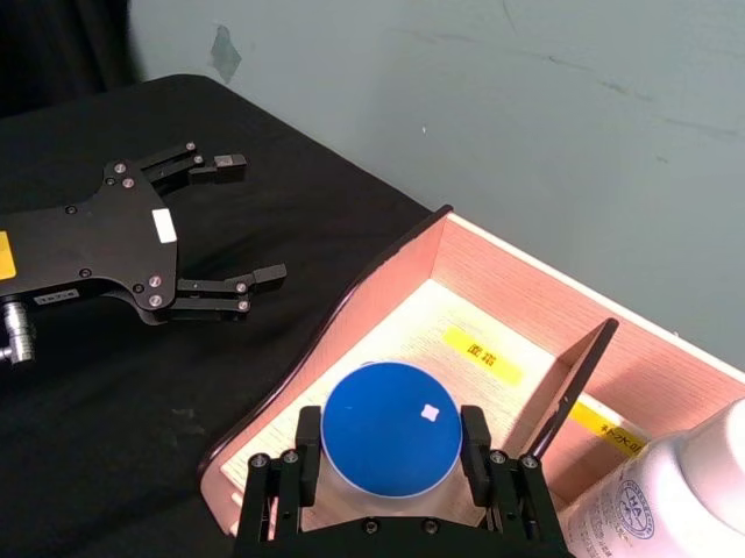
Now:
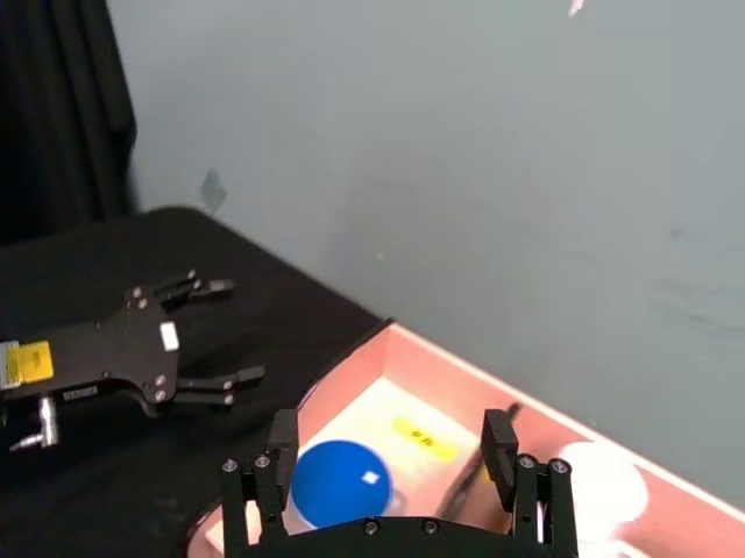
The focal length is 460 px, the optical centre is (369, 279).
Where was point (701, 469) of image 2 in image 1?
out of view
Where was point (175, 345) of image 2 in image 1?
[172, 238]
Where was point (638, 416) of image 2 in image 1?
[735, 330]
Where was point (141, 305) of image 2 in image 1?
[126, 184]
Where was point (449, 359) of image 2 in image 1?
[525, 260]
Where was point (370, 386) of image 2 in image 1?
[418, 289]
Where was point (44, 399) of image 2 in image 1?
[10, 304]
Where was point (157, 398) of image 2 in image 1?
[152, 304]
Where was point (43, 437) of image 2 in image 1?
[13, 351]
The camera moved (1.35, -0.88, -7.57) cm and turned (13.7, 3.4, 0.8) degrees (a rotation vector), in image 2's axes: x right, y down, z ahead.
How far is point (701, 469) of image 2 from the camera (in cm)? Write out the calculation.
Same point in image 1: out of view, so can't triangulate
Depth ≈ 40.6 cm
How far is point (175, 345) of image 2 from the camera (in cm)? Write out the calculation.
Same point in image 1: (172, 238)
Lens distortion: small
With the camera's turn undone = (172, 238) rotated by (-13.7, -3.4, -0.8) degrees = (137, 352)
Parallax in x = 137 − 175 = -38 px
Pixels from centre = 137 − 369 = -232 px
Depth = (focal length × move right − pixels from centre × move ahead) / parallax = (460 × 1.35 − (-232) × (-7.57)) / (-38) = (621 − 1756.24) / (-38) = -1135.24 / (-38) = 29.9 cm
